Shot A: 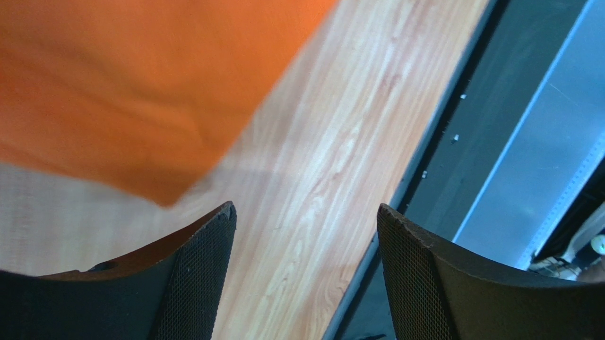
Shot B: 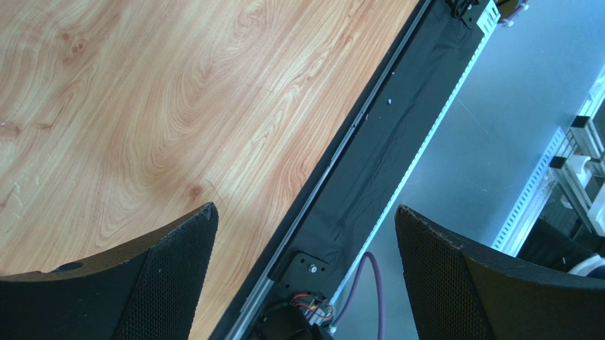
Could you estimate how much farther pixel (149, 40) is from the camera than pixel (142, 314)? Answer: approximately 202 mm
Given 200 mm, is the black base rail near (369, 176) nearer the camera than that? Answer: no
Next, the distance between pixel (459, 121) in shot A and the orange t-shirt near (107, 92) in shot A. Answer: approximately 253 mm
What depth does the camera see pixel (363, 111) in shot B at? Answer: approximately 420 mm
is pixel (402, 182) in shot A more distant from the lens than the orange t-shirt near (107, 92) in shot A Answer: yes
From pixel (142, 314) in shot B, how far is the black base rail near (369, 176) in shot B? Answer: approximately 391 mm
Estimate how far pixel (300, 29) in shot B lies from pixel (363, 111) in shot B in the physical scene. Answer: approximately 135 mm
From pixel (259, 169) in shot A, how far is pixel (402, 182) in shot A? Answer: approximately 138 mm
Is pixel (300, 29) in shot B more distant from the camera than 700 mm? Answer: no
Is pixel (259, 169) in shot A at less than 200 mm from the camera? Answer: yes
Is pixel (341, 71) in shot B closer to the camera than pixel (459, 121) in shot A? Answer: no
